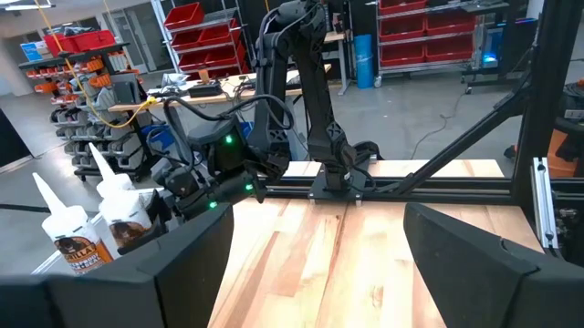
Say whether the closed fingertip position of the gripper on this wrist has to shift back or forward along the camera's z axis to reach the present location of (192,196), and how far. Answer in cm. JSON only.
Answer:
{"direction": "forward", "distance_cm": 31.5}

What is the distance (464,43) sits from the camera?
4.16 metres

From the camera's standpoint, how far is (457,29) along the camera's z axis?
13.261 feet

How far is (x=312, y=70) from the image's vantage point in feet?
1.76

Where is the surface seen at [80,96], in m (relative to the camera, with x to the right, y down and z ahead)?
(-1.984, -0.659, 2.713)

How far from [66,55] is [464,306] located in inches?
128.99

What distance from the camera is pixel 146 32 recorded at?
513.6 cm

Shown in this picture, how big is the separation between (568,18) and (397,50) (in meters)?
4.47

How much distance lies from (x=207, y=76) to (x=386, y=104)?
2267 mm

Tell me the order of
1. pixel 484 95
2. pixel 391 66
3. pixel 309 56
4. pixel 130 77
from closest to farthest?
pixel 309 56 → pixel 130 77 → pixel 484 95 → pixel 391 66

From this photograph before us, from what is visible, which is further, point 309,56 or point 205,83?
point 205,83

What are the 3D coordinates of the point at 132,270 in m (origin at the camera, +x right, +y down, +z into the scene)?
(-0.033, 0.021, 0.059)

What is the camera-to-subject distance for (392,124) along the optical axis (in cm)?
322.5

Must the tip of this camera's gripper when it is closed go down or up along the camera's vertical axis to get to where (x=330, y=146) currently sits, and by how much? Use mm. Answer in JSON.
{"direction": "up", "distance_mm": 62}

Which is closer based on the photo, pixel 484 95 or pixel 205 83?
pixel 205 83

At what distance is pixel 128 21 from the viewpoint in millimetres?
4920

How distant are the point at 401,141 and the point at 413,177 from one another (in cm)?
234.3

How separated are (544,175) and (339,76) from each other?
446.0 cm

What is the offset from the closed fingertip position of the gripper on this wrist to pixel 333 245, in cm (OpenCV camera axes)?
(6.6, 13.4, 46.3)

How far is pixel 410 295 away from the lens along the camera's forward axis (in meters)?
0.45

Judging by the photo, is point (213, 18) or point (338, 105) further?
point (213, 18)

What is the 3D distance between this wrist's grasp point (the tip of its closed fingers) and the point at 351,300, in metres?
0.41

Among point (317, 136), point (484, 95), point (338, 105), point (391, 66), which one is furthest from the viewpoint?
point (391, 66)

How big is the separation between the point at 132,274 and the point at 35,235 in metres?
3.29

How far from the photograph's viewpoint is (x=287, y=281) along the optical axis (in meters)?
0.52

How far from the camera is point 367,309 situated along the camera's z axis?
1.451ft

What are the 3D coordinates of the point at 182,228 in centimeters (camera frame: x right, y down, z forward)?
(-3.1, 1.7, 8.1)
